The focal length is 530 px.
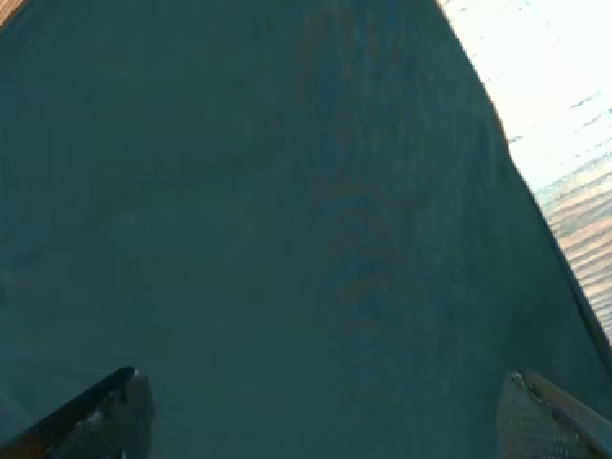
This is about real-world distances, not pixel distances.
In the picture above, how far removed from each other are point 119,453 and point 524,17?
0.725ft

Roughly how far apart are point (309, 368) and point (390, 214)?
4.10 inches

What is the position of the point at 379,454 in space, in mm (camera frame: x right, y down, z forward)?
(41, 123, 294)

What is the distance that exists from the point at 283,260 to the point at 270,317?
0.04 meters

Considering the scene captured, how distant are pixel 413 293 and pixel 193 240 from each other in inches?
5.66

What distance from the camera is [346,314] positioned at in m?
0.29

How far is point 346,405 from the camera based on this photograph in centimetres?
29.9

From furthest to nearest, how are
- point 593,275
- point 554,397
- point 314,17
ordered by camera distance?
point 314,17 > point 593,275 > point 554,397

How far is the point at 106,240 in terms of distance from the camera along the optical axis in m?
0.38

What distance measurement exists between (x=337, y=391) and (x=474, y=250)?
11.4 centimetres

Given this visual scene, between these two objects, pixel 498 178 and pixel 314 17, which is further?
pixel 314 17

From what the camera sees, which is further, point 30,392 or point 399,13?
point 30,392

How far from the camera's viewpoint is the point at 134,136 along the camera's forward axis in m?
0.34

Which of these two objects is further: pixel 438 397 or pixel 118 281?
pixel 118 281

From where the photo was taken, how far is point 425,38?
24.1 centimetres

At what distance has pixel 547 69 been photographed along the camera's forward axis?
218 millimetres

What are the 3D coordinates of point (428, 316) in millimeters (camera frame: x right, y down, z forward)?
(61, 43, 265)

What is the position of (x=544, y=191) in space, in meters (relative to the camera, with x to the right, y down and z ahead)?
(0.105, -0.017, 0.228)

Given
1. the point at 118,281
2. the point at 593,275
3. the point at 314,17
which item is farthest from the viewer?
the point at 118,281

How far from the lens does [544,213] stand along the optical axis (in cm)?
22.9

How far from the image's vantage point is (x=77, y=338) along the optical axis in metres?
0.41

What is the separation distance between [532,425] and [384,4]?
21.7 centimetres

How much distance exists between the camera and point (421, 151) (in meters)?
0.25
